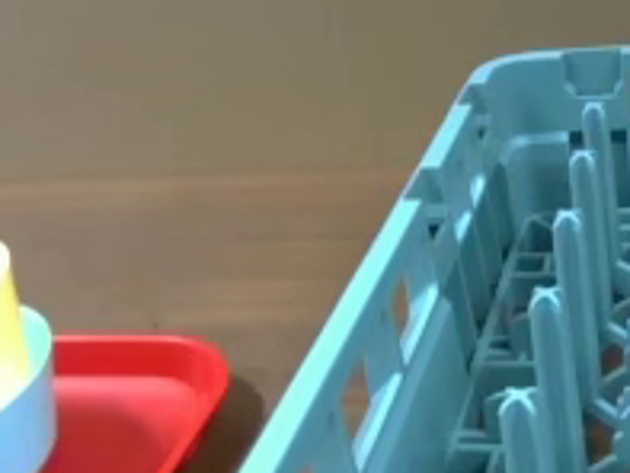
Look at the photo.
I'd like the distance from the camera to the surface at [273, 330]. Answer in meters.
0.514 meters
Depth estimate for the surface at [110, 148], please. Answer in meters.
0.733 meters
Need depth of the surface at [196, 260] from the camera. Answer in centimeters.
59.9 centimeters
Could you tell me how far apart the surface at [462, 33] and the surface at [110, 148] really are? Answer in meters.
0.254 meters
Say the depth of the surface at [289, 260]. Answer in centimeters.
57.5 centimeters
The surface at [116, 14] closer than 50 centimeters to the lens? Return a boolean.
false
